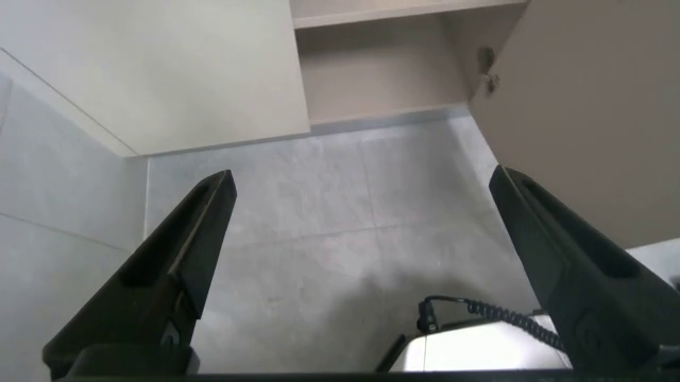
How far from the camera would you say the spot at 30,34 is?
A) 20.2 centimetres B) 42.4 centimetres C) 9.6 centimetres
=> B)
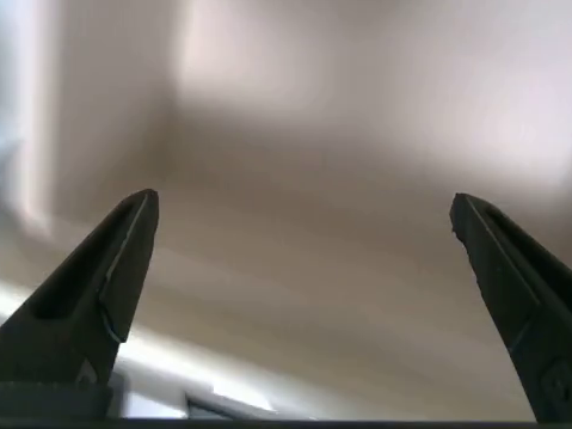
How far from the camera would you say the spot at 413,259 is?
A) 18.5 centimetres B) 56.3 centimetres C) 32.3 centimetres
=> C)
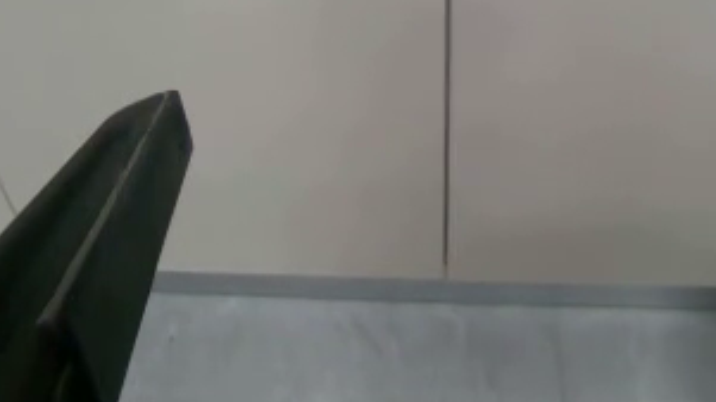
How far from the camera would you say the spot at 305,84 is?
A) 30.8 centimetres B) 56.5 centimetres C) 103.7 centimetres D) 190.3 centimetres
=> B)
